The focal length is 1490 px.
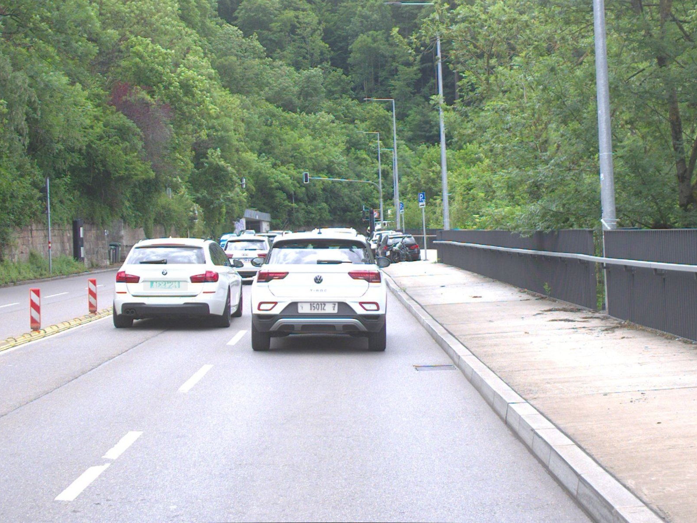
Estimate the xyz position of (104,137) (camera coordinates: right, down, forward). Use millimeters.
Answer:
(-10715, -5423, 65492)

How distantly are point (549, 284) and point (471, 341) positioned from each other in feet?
36.3

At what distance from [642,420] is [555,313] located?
42.7 ft

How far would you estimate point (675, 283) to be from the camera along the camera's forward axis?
18709 millimetres

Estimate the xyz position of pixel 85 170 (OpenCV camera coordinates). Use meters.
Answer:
(-11.64, -4.00, 65.77)

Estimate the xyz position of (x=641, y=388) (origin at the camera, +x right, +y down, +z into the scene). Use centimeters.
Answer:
(259, 112, 1329)

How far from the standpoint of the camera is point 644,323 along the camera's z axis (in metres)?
20.7

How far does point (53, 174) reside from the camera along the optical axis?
183 feet

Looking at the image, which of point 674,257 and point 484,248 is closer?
point 674,257

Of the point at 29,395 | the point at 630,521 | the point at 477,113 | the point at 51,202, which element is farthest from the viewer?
the point at 51,202

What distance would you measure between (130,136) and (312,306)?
47527mm

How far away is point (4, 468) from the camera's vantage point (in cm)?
980

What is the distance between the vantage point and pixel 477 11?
35682 mm

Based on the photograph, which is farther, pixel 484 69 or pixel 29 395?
pixel 484 69

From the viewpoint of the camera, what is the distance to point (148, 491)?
927cm

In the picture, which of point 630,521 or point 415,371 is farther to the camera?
point 415,371

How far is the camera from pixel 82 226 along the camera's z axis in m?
65.2

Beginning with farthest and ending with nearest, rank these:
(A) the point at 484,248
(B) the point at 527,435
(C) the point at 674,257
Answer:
1. (A) the point at 484,248
2. (C) the point at 674,257
3. (B) the point at 527,435

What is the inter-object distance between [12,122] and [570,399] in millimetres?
32042

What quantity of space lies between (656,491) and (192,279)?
50.0ft

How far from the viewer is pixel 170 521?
824 cm

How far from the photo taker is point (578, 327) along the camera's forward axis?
20.9 m

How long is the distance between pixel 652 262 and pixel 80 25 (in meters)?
39.2
